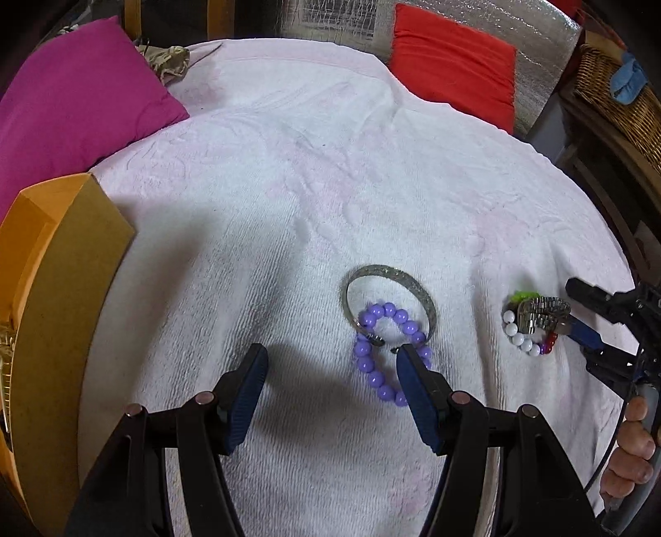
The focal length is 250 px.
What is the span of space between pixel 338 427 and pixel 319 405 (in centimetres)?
1.5

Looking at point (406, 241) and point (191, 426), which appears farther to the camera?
point (406, 241)

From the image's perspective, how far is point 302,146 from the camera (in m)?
0.21

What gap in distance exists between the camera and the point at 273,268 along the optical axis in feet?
0.49

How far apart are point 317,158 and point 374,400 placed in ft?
0.63

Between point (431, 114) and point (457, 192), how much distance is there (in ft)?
0.86

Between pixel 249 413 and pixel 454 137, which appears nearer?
pixel 249 413

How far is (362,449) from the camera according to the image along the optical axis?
0.11 meters

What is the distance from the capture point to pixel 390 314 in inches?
5.79

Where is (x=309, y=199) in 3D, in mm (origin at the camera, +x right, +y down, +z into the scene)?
(-15, -62, 181)

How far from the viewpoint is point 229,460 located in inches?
3.69

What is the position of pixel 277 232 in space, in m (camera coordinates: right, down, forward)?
(-0.034, -0.033, 0.162)

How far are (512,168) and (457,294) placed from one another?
0.988 ft

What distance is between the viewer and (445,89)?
18.06 inches

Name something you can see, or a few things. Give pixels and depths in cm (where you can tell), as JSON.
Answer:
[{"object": "lilac round-bead bracelet", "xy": [372, 364]}, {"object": "thin silver metal bangle", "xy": [391, 298]}, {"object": "white textured towel", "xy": [288, 186], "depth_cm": 18.3}, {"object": "magenta cushion", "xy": [83, 91]}, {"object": "red cushion", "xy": [450, 57]}, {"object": "tan cardboard box", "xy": [70, 269]}]

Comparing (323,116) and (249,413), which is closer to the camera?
(249,413)

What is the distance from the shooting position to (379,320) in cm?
14.5

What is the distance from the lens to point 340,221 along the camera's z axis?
0.18m
